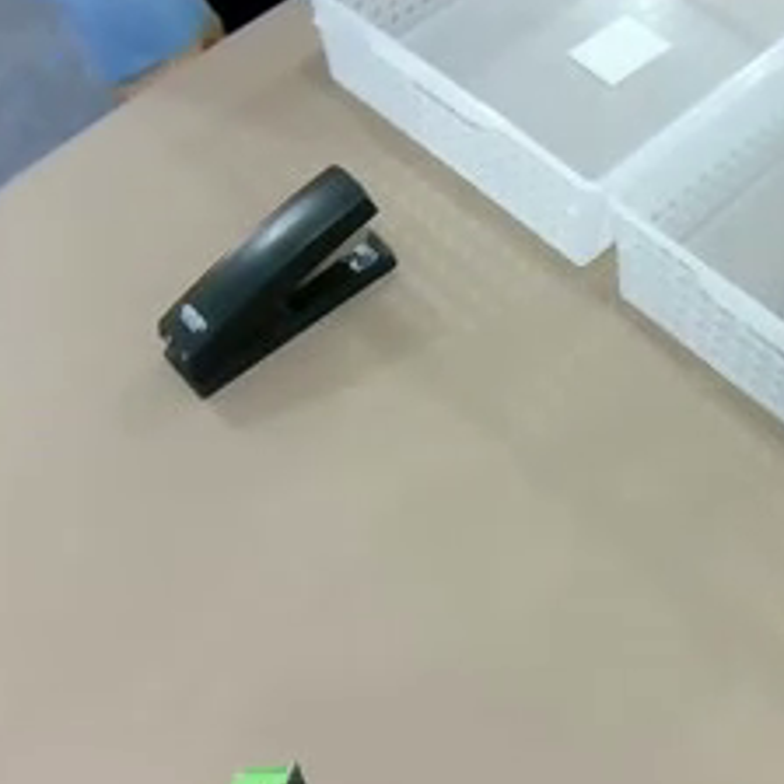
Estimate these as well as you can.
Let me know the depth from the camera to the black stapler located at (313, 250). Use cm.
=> 56.5 centimetres.
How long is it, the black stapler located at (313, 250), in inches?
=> Around 4.6 inches, longest side.
